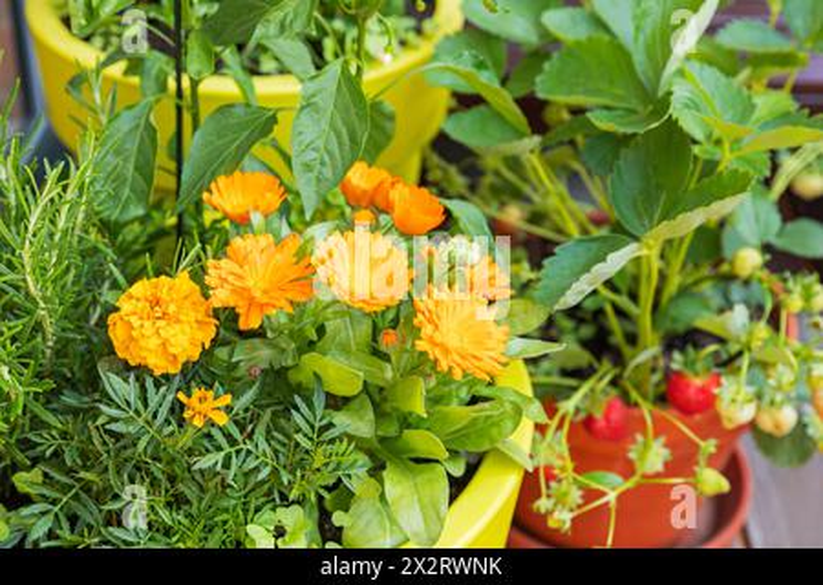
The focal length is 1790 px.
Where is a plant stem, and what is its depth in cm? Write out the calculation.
Location: (648, 309)
Edge pixels: (646, 393), (653, 244)
Apparent size = √((653 − 646)² + (393 − 244)²) = 149 px
True size ≈ 10.4 cm
Distance from the camera = focal length × true size / apparent size = 1790 × 10.4 / 149 = 124.9 cm
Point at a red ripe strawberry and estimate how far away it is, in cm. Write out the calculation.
Location: (692, 392)
Edge pixels: (666, 392), (719, 386)
Apparent size = √((719 − 666)² + (392 − 386)²) = 53 px
True size ≈ 3.7 cm
Distance from the camera = focal length × true size / apparent size = 1790 × 3.7 / 53 = 125.0 cm
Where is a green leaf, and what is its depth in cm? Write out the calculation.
Location: (328, 132)
Edge pixels: (309, 216), (342, 61)
Apparent size = √((342 − 309)² + (216 − 61)²) = 158 px
True size ≈ 9.1 cm
Distance from the camera = focal length × true size / apparent size = 1790 × 9.1 / 158 = 103.1 cm
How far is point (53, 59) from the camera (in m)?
1.264
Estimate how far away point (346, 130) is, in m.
1.029
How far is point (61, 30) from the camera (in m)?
1.280
